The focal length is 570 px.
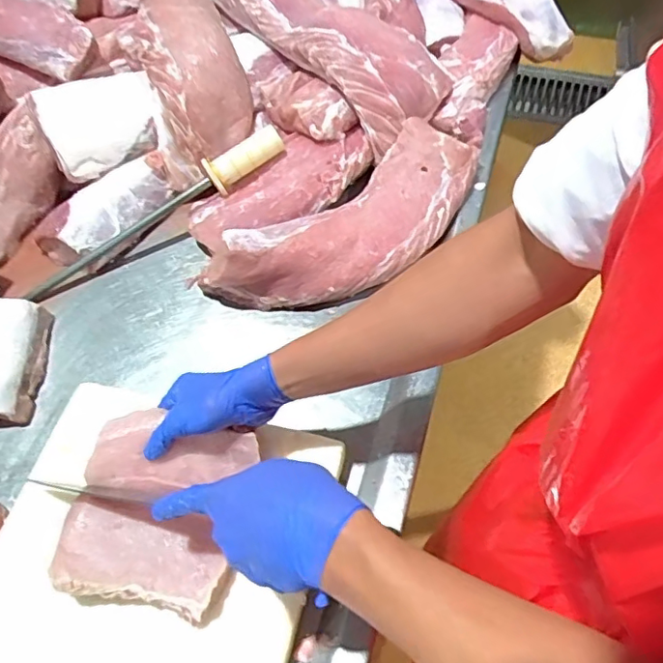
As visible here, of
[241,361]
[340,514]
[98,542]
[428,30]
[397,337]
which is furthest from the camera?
[428,30]

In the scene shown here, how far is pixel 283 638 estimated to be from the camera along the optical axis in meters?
0.484

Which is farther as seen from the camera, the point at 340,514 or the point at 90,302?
the point at 90,302

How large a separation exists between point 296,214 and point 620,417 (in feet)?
1.744

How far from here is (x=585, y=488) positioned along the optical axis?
0.298 metres

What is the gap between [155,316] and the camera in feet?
2.320

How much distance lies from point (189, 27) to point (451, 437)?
1.043 meters

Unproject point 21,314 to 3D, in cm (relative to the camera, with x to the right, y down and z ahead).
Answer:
(-36.5, -2.0, 67.5)

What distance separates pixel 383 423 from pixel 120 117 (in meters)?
0.524

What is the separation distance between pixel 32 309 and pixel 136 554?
13.36 inches

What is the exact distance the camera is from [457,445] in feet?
4.597

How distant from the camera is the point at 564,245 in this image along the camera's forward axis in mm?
345

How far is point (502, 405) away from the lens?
1426 millimetres

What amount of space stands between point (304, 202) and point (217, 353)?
22.1 cm

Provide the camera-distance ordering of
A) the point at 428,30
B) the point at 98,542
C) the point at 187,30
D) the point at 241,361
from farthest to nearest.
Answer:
the point at 428,30 > the point at 187,30 > the point at 241,361 > the point at 98,542

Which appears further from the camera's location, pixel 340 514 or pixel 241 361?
pixel 241 361

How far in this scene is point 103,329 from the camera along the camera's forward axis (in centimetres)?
70.6

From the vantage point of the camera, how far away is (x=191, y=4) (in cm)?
78.7

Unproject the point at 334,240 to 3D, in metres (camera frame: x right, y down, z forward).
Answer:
(0.004, -0.106, 0.663)

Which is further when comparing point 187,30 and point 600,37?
point 600,37

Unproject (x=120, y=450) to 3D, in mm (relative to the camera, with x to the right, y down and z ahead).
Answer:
(-199, 112, 540)

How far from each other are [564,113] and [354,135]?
1.374 m

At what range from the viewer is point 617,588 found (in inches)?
11.09
